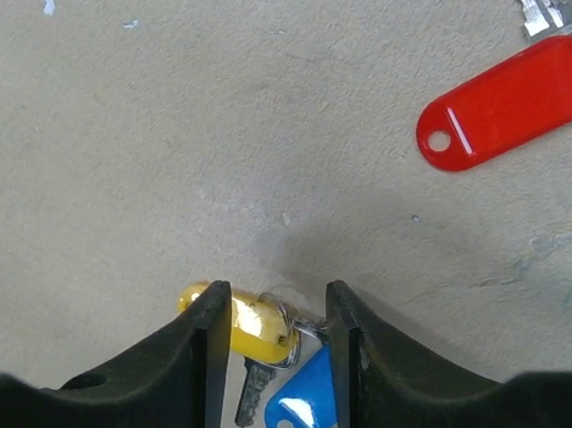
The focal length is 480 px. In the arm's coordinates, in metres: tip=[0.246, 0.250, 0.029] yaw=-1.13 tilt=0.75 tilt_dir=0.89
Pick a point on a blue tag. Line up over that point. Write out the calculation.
Blue tag: at (301, 410)
Spot straight below the gripper: (298, 273)
Error right in the picture ~ 0.004 m
Error up in the picture ~ -0.048 m
Picture right, in the arm's axes = (cos(yaw), sin(yaw)) = (cos(-1.13), sin(-1.13)) = (0.427, -0.904)
Picture up, in the arm's axes = (-sin(yaw), cos(yaw)) = (0.904, 0.427)
Move = error right * picture right + error up * picture up = 0.004 * (0.427, -0.904) + (-0.048) * (0.904, 0.427) = (-0.042, -0.024) m
New position = tip + move = (0.246, 0.250) + (-0.042, -0.024) = (0.204, 0.226) m
Length of the move = sqrt((-0.042)**2 + (-0.024)**2) = 0.048 m
Lined up already (within 0.02 m)? 0.048 >= 0.02, so no
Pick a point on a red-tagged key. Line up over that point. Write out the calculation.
Red-tagged key: at (539, 89)
Spot straight below the gripper: (298, 273)
Error right in the picture ~ 0.068 m
Error up in the picture ~ 0.059 m
Picture right, in the arm's axes = (cos(yaw), sin(yaw)) = (cos(-1.13), sin(-1.13)) = (0.427, -0.904)
Picture up, in the arm's axes = (-sin(yaw), cos(yaw)) = (0.904, 0.427)
Move = error right * picture right + error up * picture up = 0.068 * (0.427, -0.904) + 0.059 * (0.904, 0.427) = (0.082, -0.036) m
New position = tip + move = (0.246, 0.250) + (0.082, -0.036) = (0.328, 0.214) m
Length of the move = sqrt(0.082**2 + (-0.036)**2) = 0.090 m
Lined up already (within 0.02 m)? 0.090 >= 0.02, so no
